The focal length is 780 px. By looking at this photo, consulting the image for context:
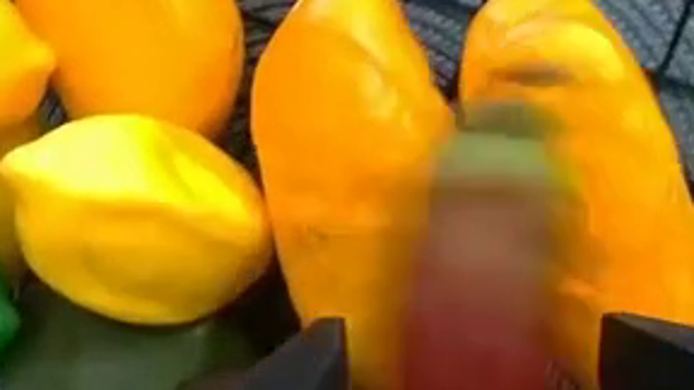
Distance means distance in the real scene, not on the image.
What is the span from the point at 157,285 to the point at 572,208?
0.344ft

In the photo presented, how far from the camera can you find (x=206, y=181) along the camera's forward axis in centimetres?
20.4

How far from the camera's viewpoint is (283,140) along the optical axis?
0.668 ft

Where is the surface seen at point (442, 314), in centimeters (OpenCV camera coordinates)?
(2.1, 2.6, 17.0)

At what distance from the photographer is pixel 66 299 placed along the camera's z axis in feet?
0.724

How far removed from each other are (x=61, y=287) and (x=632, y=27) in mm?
175

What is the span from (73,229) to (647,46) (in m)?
0.166

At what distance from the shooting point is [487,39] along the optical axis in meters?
0.190

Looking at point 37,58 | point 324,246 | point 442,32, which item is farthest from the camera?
point 442,32

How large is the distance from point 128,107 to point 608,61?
5.05 inches

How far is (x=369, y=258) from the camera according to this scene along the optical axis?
0.191m

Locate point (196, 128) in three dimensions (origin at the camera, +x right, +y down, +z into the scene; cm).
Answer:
(-4.2, -1.9, 22.7)

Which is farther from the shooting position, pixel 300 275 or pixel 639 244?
pixel 300 275

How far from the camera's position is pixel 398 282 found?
0.612ft

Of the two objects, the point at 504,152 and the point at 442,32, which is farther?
the point at 442,32

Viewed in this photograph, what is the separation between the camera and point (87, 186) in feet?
0.628

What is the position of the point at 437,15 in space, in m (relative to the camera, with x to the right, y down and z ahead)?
(0.029, -0.056, 0.246)

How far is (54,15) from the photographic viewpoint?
225 millimetres

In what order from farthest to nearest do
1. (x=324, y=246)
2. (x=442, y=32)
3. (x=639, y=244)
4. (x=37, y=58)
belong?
1. (x=442, y=32)
2. (x=37, y=58)
3. (x=324, y=246)
4. (x=639, y=244)

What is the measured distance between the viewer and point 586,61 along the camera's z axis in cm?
18.1

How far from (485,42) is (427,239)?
0.052 m

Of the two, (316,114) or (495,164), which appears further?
(316,114)

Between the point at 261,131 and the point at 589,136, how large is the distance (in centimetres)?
8.5
